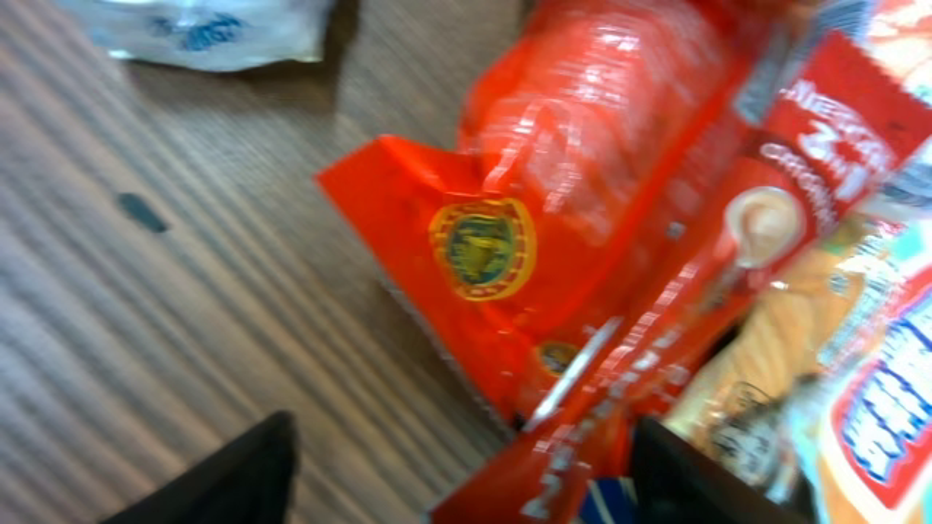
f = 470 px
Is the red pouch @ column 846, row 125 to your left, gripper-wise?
No
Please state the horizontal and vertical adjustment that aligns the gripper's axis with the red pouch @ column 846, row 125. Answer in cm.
Right by 8.1 centimeters / up by 5.6 centimeters
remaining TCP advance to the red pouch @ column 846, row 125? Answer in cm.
3.0 centimeters
